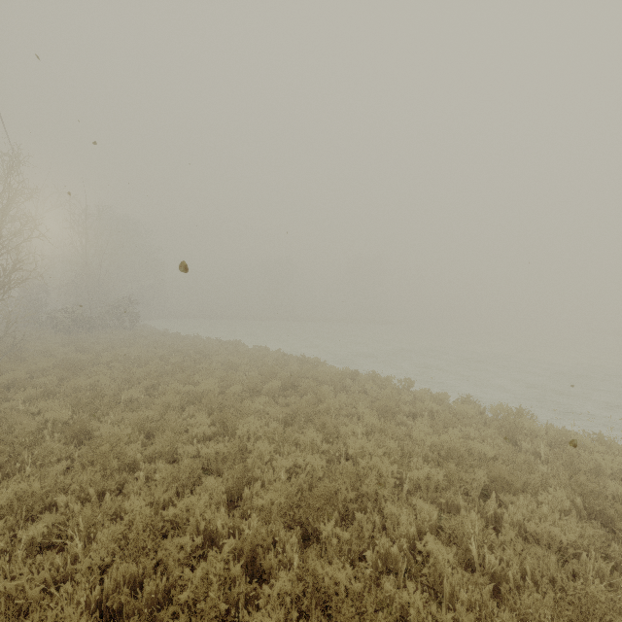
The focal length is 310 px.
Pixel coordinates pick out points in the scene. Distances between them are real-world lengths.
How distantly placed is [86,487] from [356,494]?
4.14 m

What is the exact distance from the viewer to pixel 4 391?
9156 millimetres

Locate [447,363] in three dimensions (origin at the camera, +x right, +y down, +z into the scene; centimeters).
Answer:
(847, 328, 1928)

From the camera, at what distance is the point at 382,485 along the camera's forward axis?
2.75 metres

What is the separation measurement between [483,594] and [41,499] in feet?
19.1

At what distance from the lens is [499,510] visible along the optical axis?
4.60 m

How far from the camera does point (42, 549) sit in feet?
13.0

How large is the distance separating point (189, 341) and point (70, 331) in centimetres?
1018

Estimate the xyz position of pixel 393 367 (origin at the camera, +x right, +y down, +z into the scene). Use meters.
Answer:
(4.62, 3.20, 17.48)

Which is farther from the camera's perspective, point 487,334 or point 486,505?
point 487,334

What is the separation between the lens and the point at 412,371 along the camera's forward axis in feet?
54.5

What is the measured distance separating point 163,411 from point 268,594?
566cm

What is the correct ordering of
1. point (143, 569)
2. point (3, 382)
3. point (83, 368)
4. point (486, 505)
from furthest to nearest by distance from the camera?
point (83, 368)
point (3, 382)
point (486, 505)
point (143, 569)

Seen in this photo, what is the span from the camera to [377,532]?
402cm

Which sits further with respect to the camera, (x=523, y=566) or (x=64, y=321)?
(x=64, y=321)

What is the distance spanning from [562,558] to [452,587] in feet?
6.57

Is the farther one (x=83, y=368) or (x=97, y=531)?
(x=83, y=368)

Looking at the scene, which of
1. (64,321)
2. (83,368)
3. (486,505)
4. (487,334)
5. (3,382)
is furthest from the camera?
(487,334)

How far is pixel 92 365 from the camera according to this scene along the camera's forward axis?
542 inches

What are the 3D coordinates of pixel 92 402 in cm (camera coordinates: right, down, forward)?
(-576, 242, 820)

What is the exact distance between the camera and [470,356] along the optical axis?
22.7 m

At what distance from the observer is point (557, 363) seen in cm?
2052
